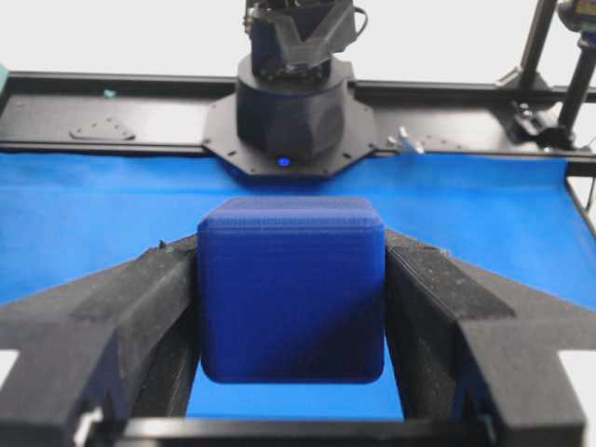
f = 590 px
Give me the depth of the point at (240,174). About 64.5 cm.
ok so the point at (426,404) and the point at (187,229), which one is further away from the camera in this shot The point at (187,229).
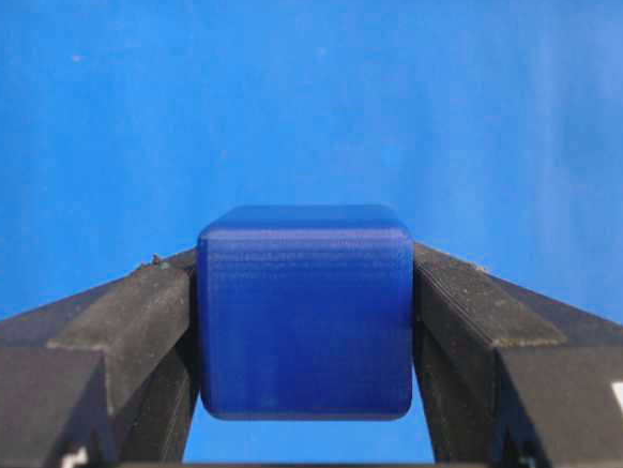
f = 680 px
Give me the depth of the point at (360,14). About 35.6 cm.
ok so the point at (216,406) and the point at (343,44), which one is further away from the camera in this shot The point at (343,44).
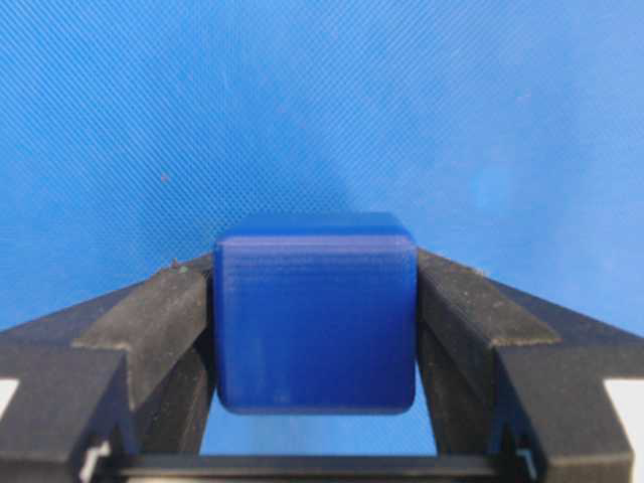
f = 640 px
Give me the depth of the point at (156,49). About 16.2 cm.
